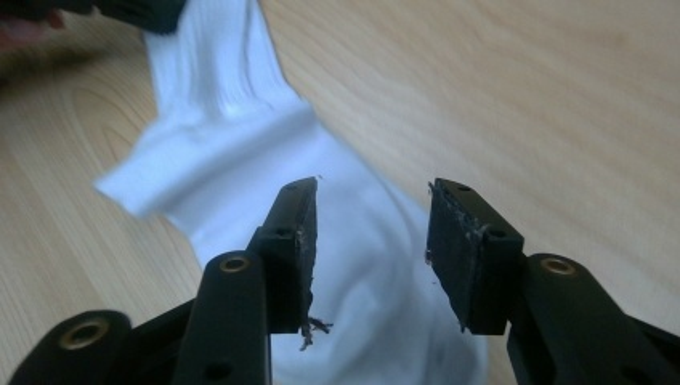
The straight-line distance between the spot at (196, 206) and the sock at (353, 241) is 7.5 cm.
As for the spot at (627, 281) and the spot at (525, 149), the farther away is the spot at (525, 149).
From the viewpoint of this photo, the sock at (353, 241) is 15.3 cm away.
The z-distance from the camera to the spot at (45, 303) is 15.9 cm.
